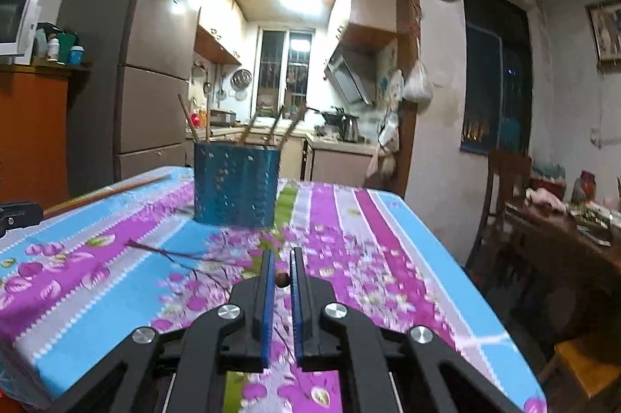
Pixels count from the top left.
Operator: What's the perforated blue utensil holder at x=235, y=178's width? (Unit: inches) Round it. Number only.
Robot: 6
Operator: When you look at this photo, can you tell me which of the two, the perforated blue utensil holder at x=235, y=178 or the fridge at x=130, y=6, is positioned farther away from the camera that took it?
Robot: fridge
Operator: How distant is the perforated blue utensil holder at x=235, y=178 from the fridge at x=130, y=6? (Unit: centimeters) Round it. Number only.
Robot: 95
